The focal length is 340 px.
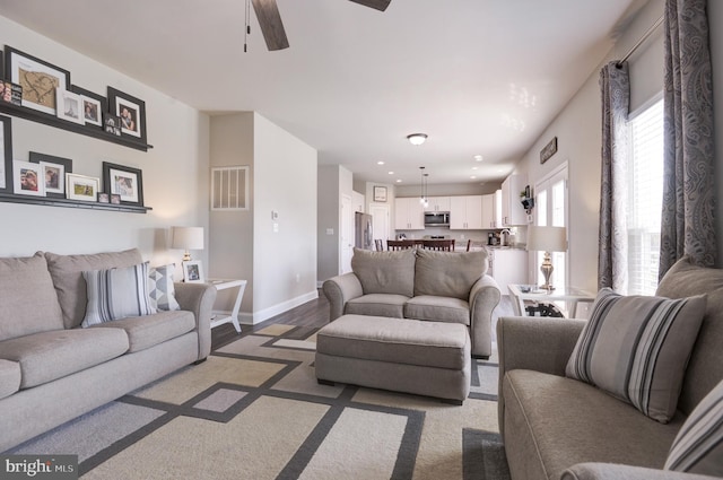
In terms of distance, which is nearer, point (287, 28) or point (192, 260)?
point (287, 28)

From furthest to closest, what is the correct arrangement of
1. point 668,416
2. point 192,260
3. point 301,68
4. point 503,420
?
point 192,260 > point 301,68 > point 503,420 > point 668,416

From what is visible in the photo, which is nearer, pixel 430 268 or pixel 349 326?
pixel 349 326

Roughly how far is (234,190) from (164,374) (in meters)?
2.41

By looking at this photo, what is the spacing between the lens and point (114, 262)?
277 cm

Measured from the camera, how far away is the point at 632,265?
2.55 meters

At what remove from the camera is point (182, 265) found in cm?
375

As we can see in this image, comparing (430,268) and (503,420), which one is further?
(430,268)

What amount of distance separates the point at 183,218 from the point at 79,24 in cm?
202

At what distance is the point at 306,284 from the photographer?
18.7 ft

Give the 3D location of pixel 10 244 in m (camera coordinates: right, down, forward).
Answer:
(-2.55, 0.03, 2.47)

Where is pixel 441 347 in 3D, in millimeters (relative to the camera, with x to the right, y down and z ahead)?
(493, 665, 2109)

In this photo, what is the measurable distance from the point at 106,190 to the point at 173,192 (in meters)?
0.78

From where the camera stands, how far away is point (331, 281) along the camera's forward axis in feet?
10.9

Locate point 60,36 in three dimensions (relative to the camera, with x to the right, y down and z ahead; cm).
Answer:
(-236, -159, 267)

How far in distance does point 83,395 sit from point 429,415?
1.99 m

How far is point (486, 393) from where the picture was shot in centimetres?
232

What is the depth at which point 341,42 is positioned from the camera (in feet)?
8.79

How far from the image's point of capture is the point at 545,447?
97cm

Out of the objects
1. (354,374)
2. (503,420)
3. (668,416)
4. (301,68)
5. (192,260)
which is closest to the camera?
(668,416)

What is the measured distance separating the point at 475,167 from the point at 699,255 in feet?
19.6

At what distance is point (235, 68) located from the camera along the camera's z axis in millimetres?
3111

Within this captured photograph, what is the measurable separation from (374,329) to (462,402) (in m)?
0.72
